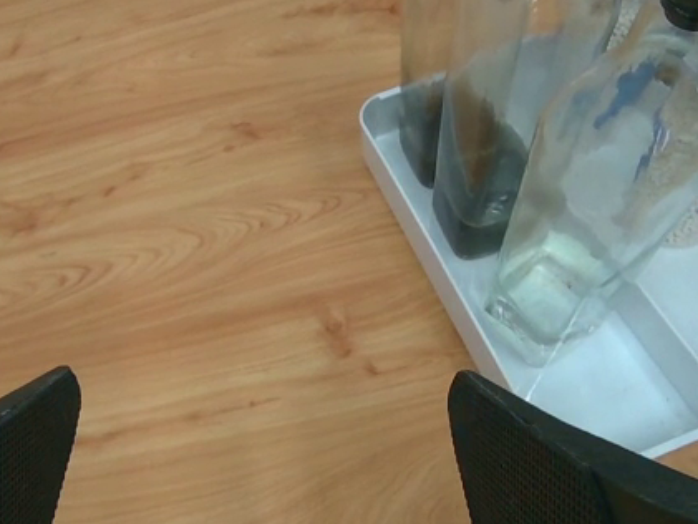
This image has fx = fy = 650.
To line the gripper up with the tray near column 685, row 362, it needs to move 225 mm right.
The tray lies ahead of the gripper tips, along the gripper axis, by 117 mm.
